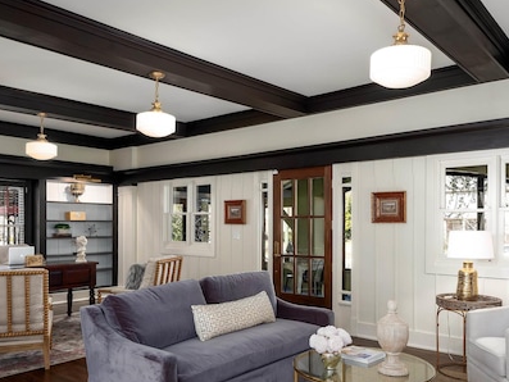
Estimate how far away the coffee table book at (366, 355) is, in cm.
303.1
